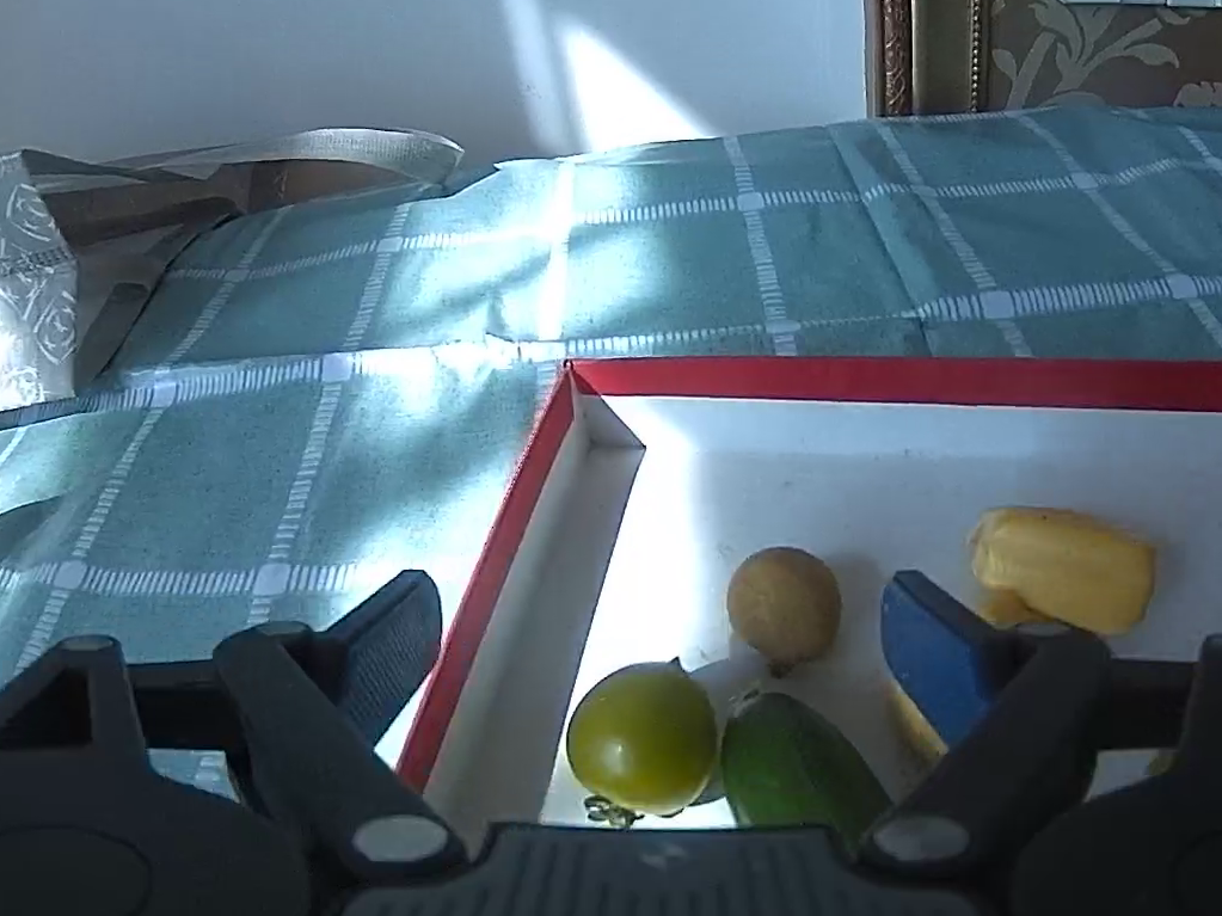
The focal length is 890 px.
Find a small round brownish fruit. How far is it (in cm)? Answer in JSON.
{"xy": [786, 603], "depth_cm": 21.8}
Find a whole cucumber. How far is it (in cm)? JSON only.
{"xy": [793, 770], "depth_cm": 17.4}
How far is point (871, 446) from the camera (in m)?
0.28
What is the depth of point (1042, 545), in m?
0.20
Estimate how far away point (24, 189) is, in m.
0.31
